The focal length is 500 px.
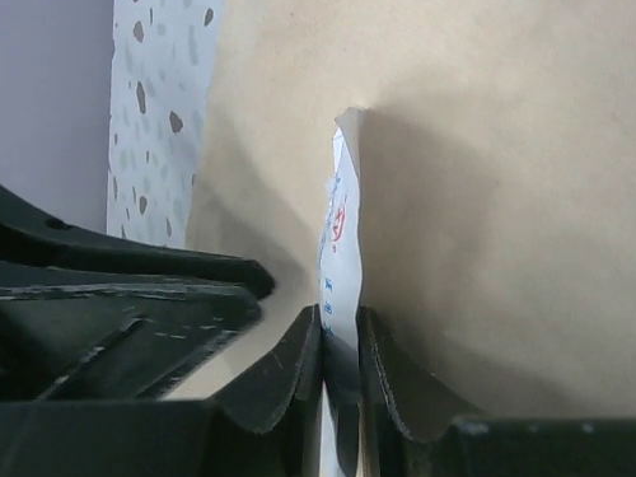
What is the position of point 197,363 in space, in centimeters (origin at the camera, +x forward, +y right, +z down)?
(15.9, -3.8, 4.0)

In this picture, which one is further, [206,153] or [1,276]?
[206,153]

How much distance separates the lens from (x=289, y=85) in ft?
0.543

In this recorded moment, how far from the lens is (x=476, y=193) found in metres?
0.109

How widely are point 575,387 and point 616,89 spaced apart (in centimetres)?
5.6

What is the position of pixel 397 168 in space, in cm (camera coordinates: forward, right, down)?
(12.9, 2.0, -1.8)

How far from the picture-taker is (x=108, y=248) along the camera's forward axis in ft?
0.563

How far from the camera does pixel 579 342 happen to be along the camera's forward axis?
0.092 meters

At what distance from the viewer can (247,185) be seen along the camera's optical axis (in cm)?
19.9

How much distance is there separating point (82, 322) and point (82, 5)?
0.346m

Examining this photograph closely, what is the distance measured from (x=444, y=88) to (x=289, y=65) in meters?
0.067

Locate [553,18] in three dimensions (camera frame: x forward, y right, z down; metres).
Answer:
(0.090, 0.043, -0.040)

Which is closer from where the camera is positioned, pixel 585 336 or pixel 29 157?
pixel 585 336

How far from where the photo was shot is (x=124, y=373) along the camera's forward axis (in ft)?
0.528

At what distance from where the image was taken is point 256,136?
7.38 inches

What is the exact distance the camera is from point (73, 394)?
16.1 cm

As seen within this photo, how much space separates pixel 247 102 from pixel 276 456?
0.520 feet

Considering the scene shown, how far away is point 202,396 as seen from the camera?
0.276 m

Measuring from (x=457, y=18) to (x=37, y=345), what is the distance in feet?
0.494

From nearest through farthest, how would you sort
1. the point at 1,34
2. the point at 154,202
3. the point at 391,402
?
the point at 391,402
the point at 154,202
the point at 1,34

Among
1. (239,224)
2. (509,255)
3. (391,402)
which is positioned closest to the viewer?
(391,402)

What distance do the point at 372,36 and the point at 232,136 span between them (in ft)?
0.290

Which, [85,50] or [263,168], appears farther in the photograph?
[85,50]
